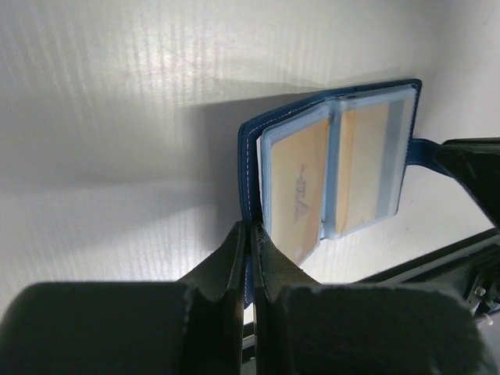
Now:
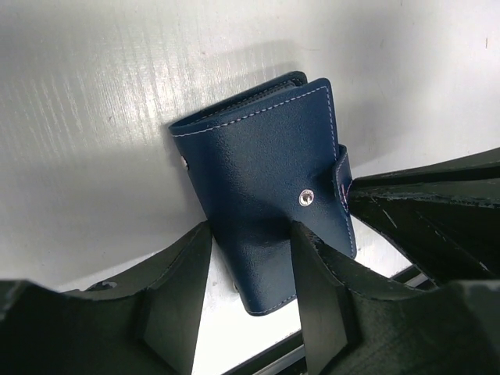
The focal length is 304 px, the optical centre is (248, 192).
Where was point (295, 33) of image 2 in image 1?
[404, 59]
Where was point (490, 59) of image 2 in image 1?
out of view
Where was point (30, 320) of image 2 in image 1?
on the gripper
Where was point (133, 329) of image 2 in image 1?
on the gripper
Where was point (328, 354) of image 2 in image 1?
on the gripper
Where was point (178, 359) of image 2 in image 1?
on the gripper
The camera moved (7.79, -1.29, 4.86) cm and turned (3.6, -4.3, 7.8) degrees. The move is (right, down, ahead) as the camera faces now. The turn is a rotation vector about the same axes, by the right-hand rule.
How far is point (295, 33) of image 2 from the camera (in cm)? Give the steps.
Same point in image 1: (404, 59)
Lens distortion: small
Without the rotation = (404, 59) rotated by (-3.6, 4.3, -7.8) degrees = (410, 55)
Disparity in x = 410 - 295 = 115 px
Pixels from centre = 410 - 248 = 162 px
Depth = (focal length * move right - pixels from centre * move ahead) / disparity = (304 * 7.79 - 162 * 4.86) / 115 = (2368.16 - 787.32) / 115 = 1580.84 / 115 = 13.7 cm
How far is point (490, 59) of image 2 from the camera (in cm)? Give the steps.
Same point in image 1: out of view, so can't triangulate
Depth: about 19.7 cm
